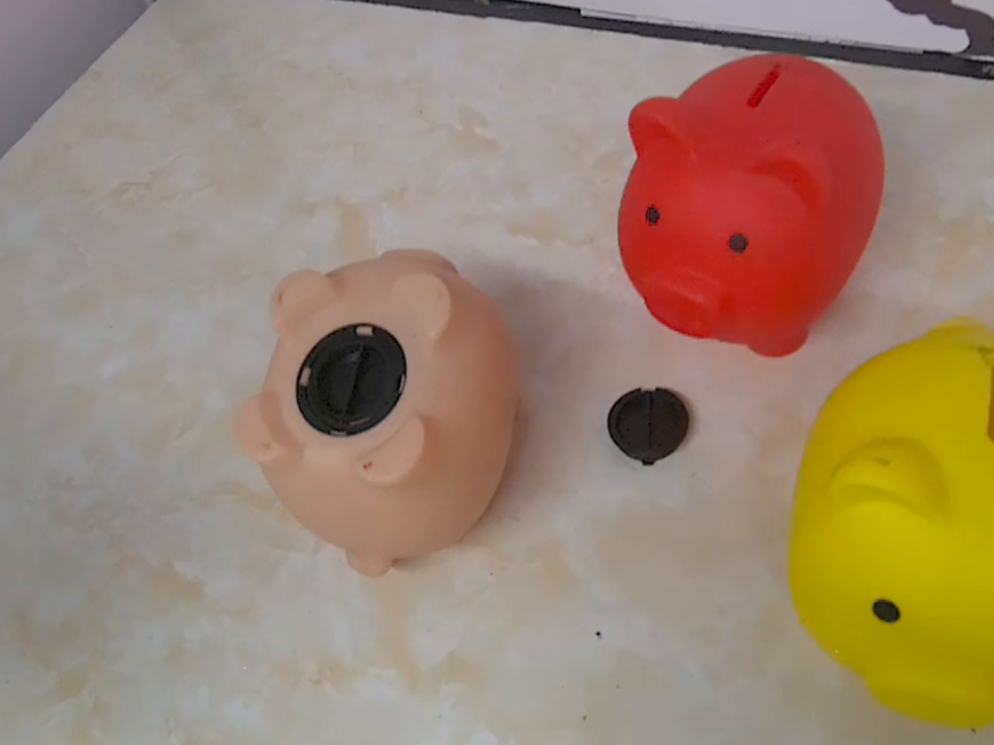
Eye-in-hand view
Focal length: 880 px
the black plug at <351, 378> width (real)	4.2 cm
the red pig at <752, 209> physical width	10.1 cm
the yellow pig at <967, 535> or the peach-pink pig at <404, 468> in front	the yellow pig
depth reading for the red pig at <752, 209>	33.5 cm
